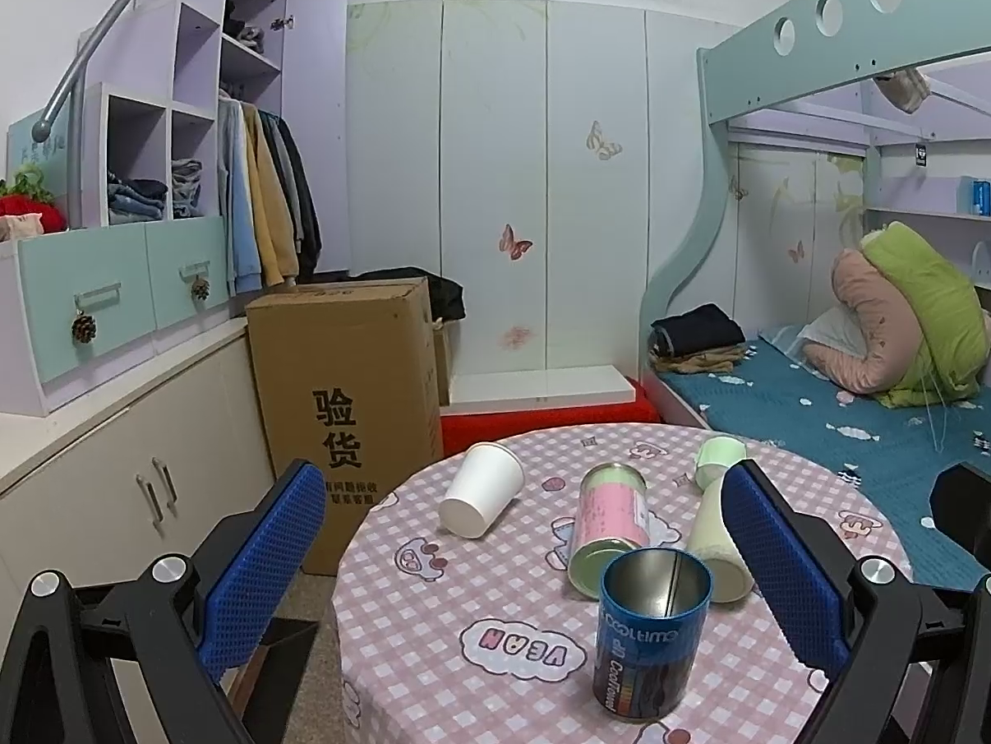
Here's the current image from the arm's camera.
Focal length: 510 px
30 millimetres of clearance, enough for the white paper cup at pixel (488, 480)?
Nope.
Can you see whether the cardboard box at pixel (347, 353) or the blue tin cup at pixel (652, 591) is farther from the camera?
The cardboard box.
Find the real distance, not the image one, between the cardboard box at pixel (347, 353) and the white paper cup at pixel (488, 480). Answer in mm. Roughly is fine. Spell it out.
Seven hundred sixty-three millimetres.
